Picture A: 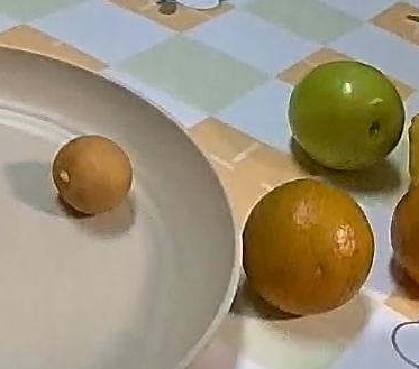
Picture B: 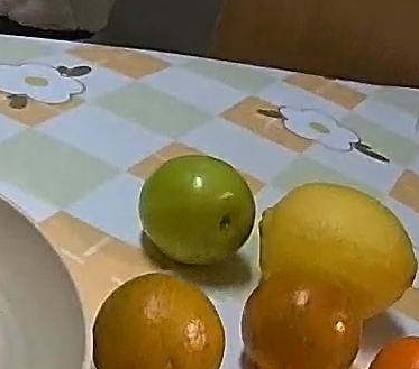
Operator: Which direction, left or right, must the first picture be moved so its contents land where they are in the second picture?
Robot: left
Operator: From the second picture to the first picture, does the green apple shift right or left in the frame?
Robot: right
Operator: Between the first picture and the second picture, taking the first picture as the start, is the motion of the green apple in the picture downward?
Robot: yes
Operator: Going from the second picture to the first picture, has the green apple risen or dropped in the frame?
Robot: risen
